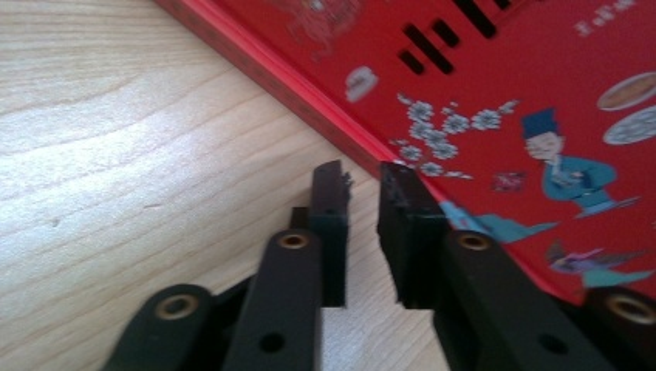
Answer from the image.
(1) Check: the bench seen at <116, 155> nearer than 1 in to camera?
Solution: No.
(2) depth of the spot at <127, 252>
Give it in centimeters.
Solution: 8.2 cm.
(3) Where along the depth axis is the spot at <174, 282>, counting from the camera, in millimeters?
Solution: 86 mm.
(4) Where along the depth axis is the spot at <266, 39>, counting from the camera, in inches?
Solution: 4.2 in.
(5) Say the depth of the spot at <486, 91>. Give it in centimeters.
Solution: 9.6 cm.
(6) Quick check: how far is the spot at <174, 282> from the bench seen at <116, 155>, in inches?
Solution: 1.4 in.
